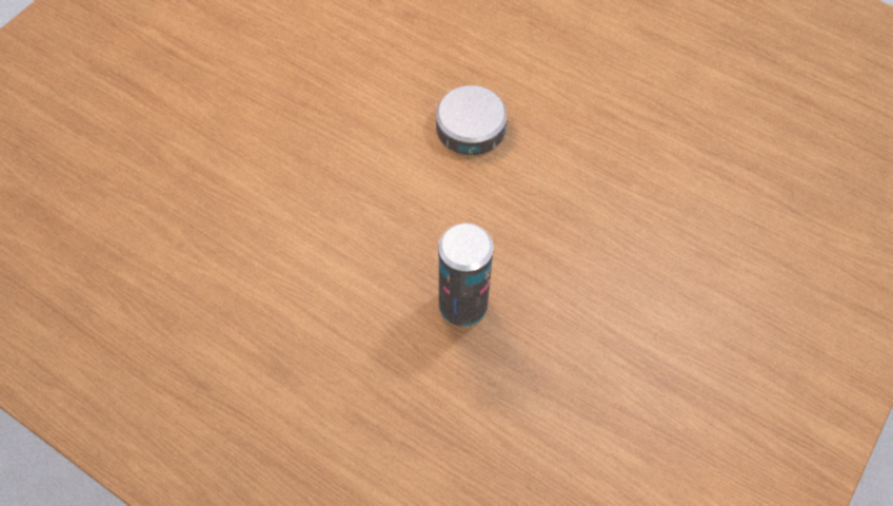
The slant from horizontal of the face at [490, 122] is 0 deg.
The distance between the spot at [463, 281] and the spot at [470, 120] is 26.1 centimeters.
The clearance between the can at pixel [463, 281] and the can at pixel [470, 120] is 17.0 centimeters.
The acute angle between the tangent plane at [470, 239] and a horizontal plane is 0 deg.
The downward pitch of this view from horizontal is 61 deg.
